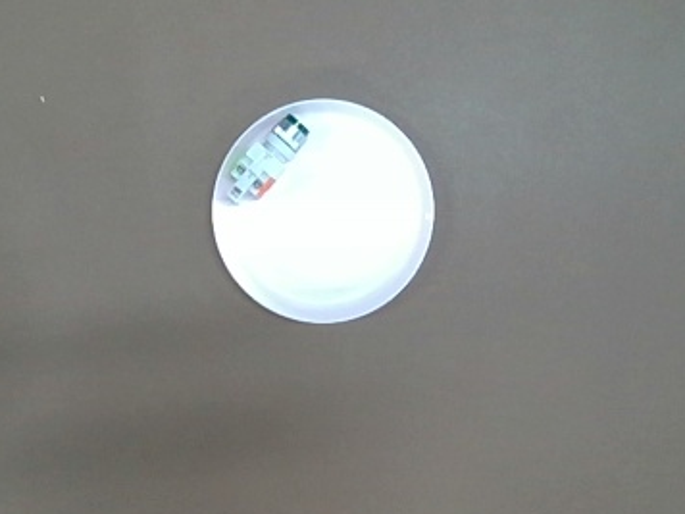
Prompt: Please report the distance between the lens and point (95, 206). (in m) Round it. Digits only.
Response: 0.64

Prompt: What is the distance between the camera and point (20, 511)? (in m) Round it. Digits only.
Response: 0.66

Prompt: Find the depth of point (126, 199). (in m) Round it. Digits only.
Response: 0.64

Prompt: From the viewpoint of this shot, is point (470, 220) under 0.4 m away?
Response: Nope.

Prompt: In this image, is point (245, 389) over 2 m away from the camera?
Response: Nope.

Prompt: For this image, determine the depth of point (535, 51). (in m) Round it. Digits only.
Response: 0.64

